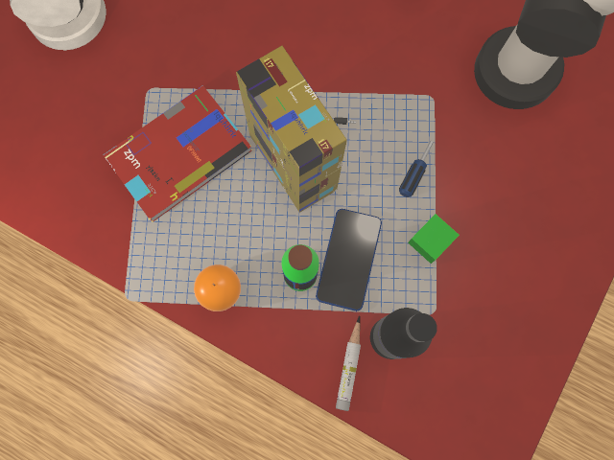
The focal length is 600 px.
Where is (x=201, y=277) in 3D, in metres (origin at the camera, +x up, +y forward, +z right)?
(-0.066, 0.827, -0.147)

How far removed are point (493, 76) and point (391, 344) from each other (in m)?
0.460

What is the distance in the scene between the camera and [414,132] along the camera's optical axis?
937 millimetres

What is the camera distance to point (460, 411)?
846 mm

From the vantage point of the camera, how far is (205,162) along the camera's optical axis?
2.966 feet

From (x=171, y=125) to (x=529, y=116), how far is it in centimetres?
55.5

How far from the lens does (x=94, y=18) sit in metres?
0.944

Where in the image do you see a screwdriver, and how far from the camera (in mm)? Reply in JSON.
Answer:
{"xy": [414, 174], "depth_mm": 899}

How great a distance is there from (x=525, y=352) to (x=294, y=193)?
0.398 metres

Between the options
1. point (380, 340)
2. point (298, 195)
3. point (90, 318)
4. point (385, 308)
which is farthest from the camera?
point (90, 318)

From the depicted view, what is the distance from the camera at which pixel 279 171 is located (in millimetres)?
855

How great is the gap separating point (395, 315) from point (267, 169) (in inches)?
12.85

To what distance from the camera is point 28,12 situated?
0.869 meters

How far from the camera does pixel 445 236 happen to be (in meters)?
0.869

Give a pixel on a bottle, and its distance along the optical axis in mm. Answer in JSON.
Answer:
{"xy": [403, 333], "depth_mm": 678}

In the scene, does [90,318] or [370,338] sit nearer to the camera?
[370,338]

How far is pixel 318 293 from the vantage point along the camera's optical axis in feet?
2.856

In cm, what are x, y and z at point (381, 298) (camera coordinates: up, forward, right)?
(-10.0, 87.8, 10.8)

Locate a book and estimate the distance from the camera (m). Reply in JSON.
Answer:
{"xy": [177, 153], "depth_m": 0.907}
